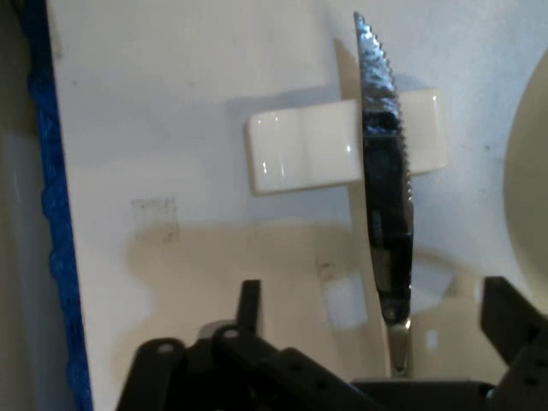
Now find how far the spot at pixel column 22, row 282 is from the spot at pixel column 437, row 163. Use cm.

51.0 centimeters.

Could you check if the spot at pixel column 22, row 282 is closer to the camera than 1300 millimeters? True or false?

True.

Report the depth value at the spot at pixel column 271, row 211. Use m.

0.217 meters.

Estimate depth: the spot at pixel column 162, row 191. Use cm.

22.0 centimeters.

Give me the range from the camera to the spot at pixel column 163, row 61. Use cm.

21.6 centimeters.

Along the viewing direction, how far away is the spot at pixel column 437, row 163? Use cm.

19.6 centimeters.

